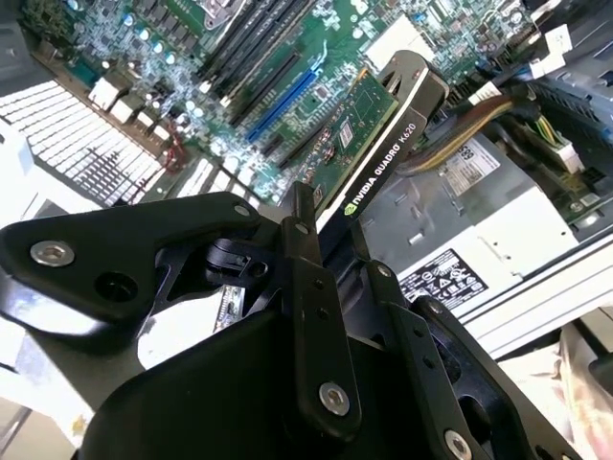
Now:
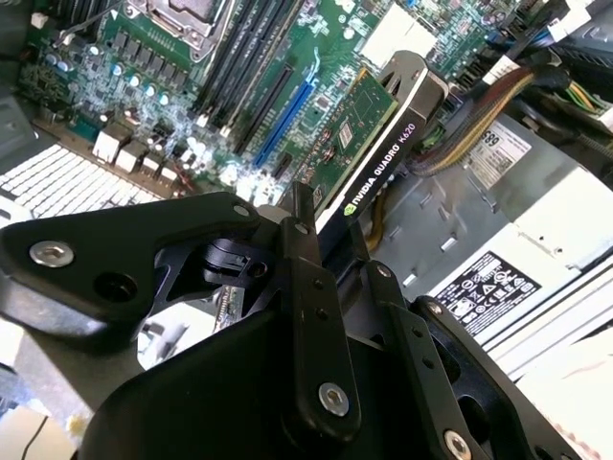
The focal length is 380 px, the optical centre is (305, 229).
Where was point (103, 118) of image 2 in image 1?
[106, 65]
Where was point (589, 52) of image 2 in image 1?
[559, 93]
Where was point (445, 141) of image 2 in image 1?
[427, 148]
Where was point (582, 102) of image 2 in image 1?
[547, 135]
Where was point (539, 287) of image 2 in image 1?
[486, 287]
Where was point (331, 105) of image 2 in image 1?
[329, 97]
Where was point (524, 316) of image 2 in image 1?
[469, 313]
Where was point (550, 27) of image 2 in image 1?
[531, 65]
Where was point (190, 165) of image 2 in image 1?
[183, 128]
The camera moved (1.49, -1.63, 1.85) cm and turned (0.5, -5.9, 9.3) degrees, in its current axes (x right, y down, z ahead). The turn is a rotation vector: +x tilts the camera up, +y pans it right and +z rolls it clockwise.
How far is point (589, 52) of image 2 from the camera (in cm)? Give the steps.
Same point in image 1: (559, 93)
Lens distortion: small
Without the rotation = (559, 93) rotated by (-0.5, 5.9, -9.3) degrees = (591, 41)
Disparity in y = 41 - 52 = -11 px
Pixels from centre = 41 - 229 = -188 px
Depth = (focal length * move down - pixels from centre * move ahead) / disparity = (380 * (-1.63) - (-188) * 1.85) / (-11) = (-619.4 - (-347.8)) / (-11) = -271.6 / (-11) = 24.7 cm
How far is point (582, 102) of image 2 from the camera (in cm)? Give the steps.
Same point in image 1: (547, 135)
Lens distortion: small
Without the rotation = (547, 135) rotated by (-0.5, 5.9, -9.3) degrees = (585, 88)
Disparity in y = 88 - 102 = -14 px
Pixels from centre = 88 - 229 = -141 px
Depth = (focal length * move down - pixels from centre * move ahead) / disparity = (380 * (-1.63) - (-141) * 1.85) / (-14) = (-619.4 - (-260.85)) / (-14) = -358.55 / (-14) = 25.6 cm
